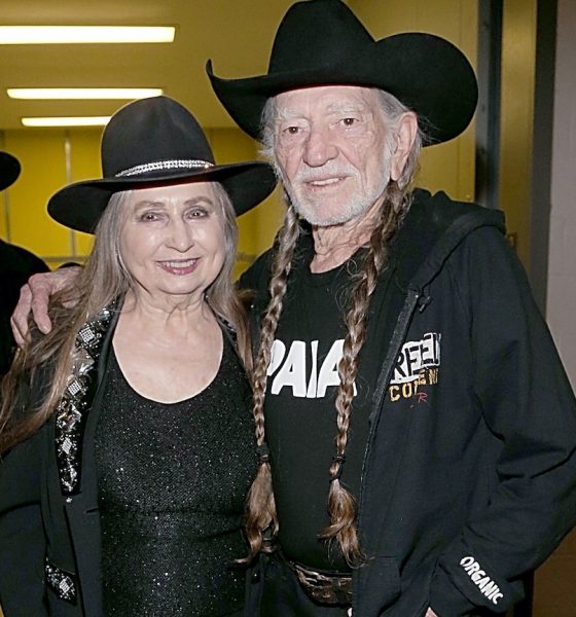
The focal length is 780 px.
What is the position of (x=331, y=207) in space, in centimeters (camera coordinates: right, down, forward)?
(9, -21, 165)

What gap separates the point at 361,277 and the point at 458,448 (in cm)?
39

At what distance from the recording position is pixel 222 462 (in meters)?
1.76

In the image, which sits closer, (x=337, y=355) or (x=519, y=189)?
(x=337, y=355)

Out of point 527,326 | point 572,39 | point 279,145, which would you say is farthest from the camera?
point 572,39

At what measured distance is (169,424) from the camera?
5.71 feet

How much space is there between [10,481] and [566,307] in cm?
191

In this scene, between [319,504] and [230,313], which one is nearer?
[319,504]

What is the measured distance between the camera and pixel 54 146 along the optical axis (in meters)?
12.2

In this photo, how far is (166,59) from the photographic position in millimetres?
7098

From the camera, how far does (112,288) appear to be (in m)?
1.88

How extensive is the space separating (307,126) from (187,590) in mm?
1036

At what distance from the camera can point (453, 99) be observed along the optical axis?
5.48 ft

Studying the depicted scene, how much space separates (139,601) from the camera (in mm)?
1703

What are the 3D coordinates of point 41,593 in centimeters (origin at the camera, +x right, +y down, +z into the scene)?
(-57, 66, 181)

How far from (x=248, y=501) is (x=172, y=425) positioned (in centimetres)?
25

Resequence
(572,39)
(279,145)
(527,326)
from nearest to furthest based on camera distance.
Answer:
(527,326) → (279,145) → (572,39)

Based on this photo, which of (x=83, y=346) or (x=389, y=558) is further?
(x=83, y=346)

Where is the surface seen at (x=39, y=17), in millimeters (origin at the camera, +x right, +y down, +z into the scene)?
(-1681, -1967, 5312)

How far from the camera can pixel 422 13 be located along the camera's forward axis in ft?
12.0

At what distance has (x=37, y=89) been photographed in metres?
8.26

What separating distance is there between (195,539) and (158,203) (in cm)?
75

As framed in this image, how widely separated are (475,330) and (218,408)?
63 cm
